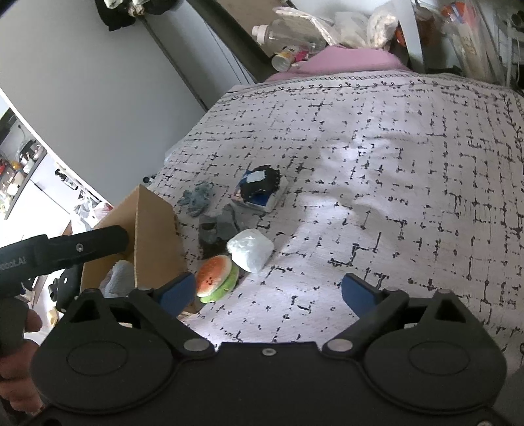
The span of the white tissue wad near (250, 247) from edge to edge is 4.5 centimetres.
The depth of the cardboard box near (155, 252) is 28.2 centimetres.
